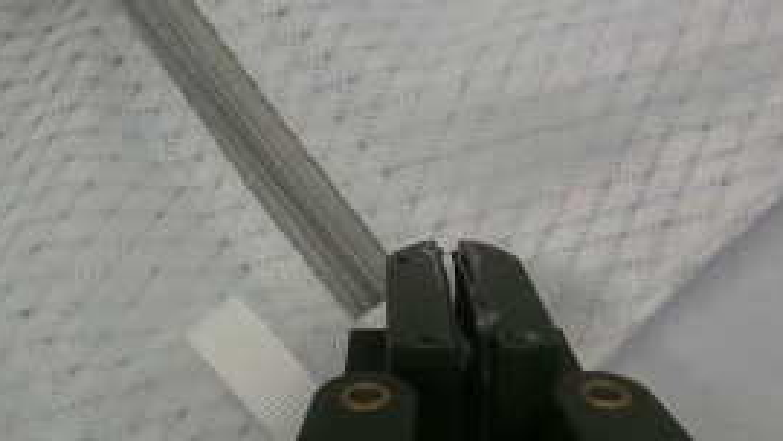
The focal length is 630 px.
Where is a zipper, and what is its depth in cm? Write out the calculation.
Pixel: (245, 117)
Edges: (219, 144), (270, 105)
Apparent span = sqrt((270 - 219)^2 + (144 - 105)^2) = 64 px
Actual span ≈ 1.3 cm
Depth = focal length * actual span / apparent span = 630 * 1.3 / 64 = 12.8 cm
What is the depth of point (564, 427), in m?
0.07
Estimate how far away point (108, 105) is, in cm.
14.3
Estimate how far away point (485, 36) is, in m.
0.14
